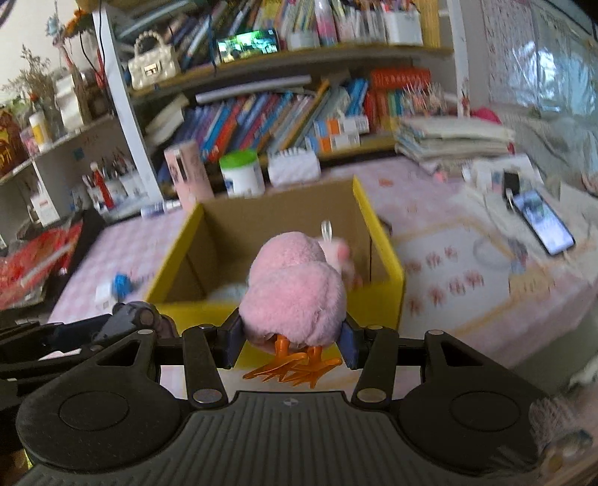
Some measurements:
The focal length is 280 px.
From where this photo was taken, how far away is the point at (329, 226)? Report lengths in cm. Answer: 37 cm.
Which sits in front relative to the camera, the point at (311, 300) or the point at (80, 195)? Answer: The point at (311, 300).
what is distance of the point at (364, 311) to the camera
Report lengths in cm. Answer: 23 cm.
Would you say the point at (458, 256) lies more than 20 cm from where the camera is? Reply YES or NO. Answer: YES.
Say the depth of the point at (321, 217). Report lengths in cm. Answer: 42 cm.
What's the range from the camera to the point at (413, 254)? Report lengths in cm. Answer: 41 cm.
